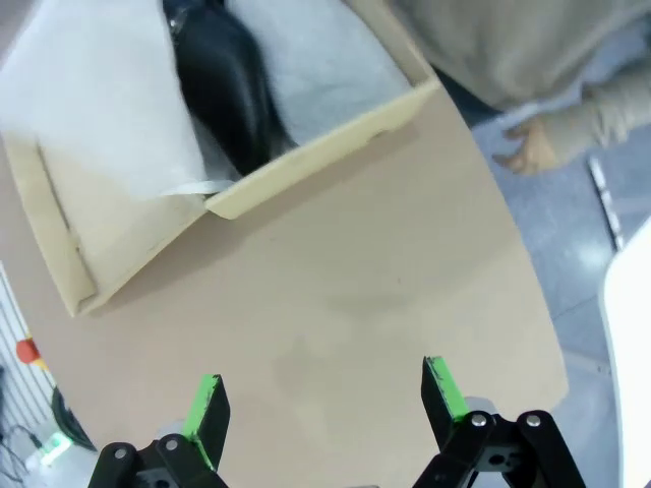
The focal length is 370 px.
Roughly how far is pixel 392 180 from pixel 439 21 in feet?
0.79

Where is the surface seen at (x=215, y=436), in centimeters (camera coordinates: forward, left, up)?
(11.5, 3.8, -6.4)

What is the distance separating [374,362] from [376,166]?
0.21 metres

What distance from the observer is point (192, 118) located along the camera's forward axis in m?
0.31

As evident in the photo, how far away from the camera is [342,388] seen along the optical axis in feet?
1.28

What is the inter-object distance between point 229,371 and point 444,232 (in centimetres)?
28.0

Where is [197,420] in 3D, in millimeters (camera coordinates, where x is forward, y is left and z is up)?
(110, 42, -55)

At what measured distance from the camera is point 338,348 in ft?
1.27

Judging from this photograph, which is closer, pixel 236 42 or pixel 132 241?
pixel 236 42

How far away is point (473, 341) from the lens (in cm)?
40.0

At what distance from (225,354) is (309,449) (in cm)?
14.9

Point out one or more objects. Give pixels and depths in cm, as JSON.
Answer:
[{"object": "shoes", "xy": [229, 92], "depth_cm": 28.8}, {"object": "box", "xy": [326, 145], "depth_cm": 28.2}]

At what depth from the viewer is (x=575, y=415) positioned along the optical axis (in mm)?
1325

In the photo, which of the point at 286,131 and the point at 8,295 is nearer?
the point at 286,131

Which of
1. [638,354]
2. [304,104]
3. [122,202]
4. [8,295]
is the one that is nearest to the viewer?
[304,104]

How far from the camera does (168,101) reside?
0.26m

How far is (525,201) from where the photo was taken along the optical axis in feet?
4.40

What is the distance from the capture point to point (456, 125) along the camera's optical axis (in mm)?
394
